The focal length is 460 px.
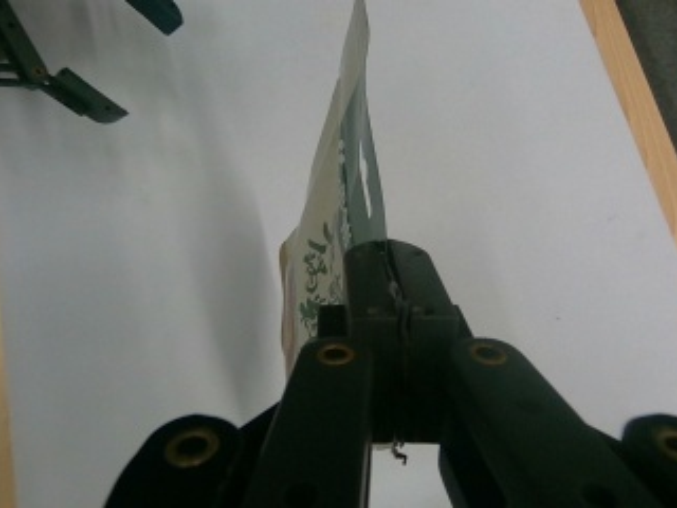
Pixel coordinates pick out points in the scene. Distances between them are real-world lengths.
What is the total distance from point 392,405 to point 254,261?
9.61 inches

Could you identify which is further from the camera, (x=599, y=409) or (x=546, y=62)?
(x=546, y=62)

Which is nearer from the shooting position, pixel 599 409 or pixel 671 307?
pixel 599 409

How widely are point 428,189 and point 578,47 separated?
0.696ft

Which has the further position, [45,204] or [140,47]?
[140,47]

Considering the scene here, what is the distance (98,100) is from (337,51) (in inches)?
7.37

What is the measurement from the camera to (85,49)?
1.079 ft

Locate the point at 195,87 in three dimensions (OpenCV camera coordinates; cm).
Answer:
(-10.5, -12.2, 33.8)

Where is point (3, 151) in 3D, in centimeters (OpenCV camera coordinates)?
(-22.0, -6.7, 30.2)

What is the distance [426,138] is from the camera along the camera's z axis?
1.188 ft

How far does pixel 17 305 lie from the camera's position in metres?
0.28

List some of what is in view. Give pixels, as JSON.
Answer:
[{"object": "packet", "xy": [341, 202]}]

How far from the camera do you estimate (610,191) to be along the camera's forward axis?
0.38 m

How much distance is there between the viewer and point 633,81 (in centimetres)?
42.9

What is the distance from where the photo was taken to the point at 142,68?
0.33 metres

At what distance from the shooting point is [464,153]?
36.5 cm

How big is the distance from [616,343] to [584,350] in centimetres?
2.9

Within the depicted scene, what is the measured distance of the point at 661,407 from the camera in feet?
1.14
